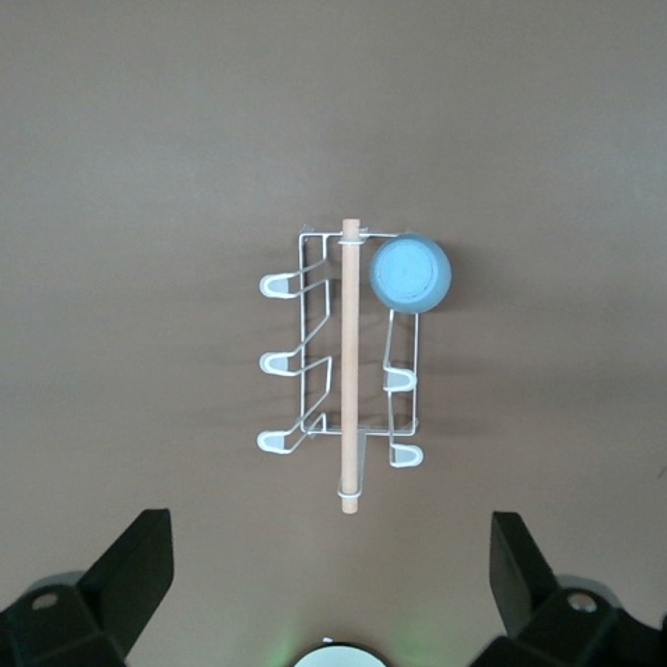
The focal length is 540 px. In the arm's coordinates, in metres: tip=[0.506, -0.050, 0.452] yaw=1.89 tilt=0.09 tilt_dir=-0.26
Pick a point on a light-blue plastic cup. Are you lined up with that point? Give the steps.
Light-blue plastic cup: pixel (408, 268)
Where the gripper would land: (376, 329)
Error right in the image ≈ 0.033 m
Error up in the image ≈ 0.073 m
Image right, in the arm's axes = (cos(yaw), sin(yaw)) = (cos(1.89), sin(1.89)) = (-0.314, 0.949)
Image up, in the arm's axes = (-sin(yaw), cos(yaw)) = (-0.949, -0.314)
Move = error right × image right + error up × image up = 0.033 × (-0.314, 0.949) + 0.073 × (-0.949, -0.314) = (-0.080, 0.008) m
Goal = tip + move = (0.506, -0.050) + (-0.080, 0.008) = (0.426, -0.042) m
Length of the move = √((-0.080)² + 0.008²) = 0.080 m
Lined up (within 0.02 m)? 0.080 ≥ 0.02, so no
